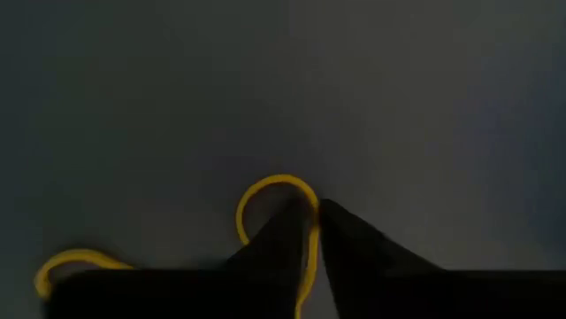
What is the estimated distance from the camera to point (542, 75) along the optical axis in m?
0.110

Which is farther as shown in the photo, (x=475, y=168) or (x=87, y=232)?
(x=475, y=168)

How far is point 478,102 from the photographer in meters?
0.108

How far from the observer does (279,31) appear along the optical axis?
85mm

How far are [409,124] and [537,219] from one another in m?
0.094

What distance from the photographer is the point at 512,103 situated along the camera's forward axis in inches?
4.40

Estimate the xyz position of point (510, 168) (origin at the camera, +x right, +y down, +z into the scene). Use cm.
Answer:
(9.8, 0.3, 12.4)

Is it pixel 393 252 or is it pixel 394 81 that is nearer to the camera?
pixel 393 252

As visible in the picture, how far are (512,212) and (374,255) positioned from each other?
0.111m

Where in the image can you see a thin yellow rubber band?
(260, 185)

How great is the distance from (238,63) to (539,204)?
152 millimetres

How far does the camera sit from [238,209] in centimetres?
10.2

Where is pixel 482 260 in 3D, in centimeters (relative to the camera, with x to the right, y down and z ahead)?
(9.8, 4.9, 14.1)

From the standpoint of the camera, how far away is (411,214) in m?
0.121

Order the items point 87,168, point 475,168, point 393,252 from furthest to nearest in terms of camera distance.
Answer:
point 475,168 > point 87,168 > point 393,252

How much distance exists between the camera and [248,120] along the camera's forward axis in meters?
0.092

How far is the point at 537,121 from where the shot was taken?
0.118m

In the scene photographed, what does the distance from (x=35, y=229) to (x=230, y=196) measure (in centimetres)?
6.1
